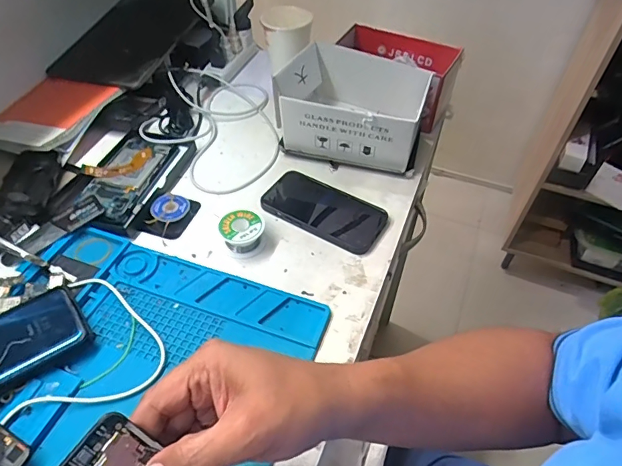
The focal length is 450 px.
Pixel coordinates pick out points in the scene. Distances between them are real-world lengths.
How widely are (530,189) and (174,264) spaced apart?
1.457m

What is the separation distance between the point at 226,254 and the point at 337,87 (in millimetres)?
321

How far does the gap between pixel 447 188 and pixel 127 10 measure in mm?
1217

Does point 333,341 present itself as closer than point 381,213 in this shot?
Yes

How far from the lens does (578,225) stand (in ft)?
4.130

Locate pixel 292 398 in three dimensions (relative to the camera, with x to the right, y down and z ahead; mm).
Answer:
(-11, 99, 268)

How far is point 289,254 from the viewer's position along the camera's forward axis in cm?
51.9

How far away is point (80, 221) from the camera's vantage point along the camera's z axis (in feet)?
1.711

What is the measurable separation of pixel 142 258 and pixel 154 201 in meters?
0.087

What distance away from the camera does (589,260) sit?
4.107 ft

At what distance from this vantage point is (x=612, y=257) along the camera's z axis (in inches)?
47.31

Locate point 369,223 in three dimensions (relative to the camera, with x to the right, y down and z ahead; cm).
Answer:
(6.9, -1.1, 53.6)

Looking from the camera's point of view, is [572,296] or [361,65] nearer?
[361,65]

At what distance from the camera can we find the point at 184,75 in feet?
2.484

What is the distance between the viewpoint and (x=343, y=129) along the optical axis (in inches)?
22.86

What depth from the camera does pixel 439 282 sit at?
4.986 ft

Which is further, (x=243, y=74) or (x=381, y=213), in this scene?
(x=243, y=74)

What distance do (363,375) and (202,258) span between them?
0.271 m

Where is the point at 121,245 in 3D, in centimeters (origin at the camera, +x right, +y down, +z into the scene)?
(-22.0, 1.4, 52.3)

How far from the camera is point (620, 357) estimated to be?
303mm

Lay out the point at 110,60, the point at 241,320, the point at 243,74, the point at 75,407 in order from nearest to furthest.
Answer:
the point at 75,407 < the point at 241,320 < the point at 110,60 < the point at 243,74

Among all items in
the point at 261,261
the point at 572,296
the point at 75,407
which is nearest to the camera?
the point at 75,407

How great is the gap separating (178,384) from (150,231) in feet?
1.002
